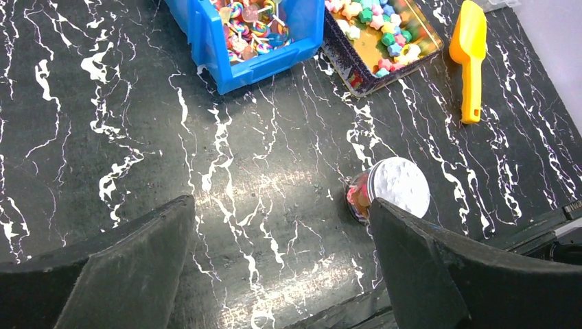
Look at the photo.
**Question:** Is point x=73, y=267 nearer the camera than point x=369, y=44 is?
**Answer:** yes

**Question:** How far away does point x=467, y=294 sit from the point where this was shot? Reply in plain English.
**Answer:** Point x=467, y=294 lies at roughly 7.0cm from the camera.

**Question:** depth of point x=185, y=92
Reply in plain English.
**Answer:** Point x=185, y=92 is at a depth of 37.9cm.

